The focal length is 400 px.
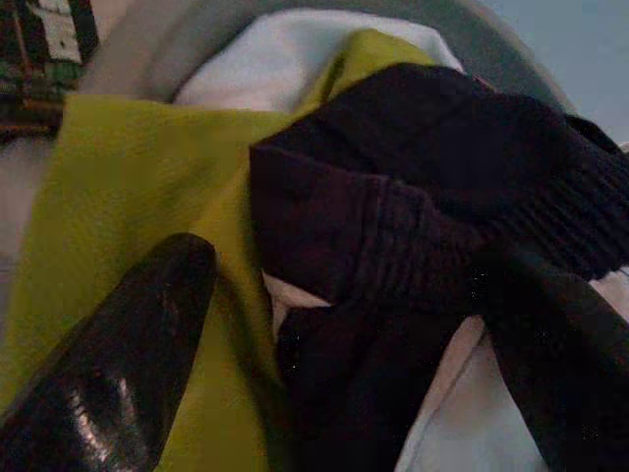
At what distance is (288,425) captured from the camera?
0.100 metres

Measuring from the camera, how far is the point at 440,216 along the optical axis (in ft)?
0.356

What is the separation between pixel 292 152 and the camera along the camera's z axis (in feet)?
0.375

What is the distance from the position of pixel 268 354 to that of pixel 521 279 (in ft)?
0.208

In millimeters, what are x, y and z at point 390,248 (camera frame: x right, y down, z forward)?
(18, 3, 101)

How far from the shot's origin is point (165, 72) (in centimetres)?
13.1

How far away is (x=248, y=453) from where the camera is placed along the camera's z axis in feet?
0.318

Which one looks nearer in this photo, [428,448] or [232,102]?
[428,448]

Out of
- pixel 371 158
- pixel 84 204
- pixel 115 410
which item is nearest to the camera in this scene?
pixel 115 410

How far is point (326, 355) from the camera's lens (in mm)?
98

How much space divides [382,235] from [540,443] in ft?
0.173

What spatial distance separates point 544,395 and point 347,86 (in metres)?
0.113

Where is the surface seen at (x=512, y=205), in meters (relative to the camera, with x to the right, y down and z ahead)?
(0.056, -0.009, 0.114)

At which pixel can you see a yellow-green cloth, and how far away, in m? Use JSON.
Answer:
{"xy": [127, 166], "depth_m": 0.098}

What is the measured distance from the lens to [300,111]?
0.136m

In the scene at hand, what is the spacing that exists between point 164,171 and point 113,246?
0.024 meters

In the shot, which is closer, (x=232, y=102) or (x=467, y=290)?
(x=467, y=290)

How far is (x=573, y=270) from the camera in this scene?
0.339 feet
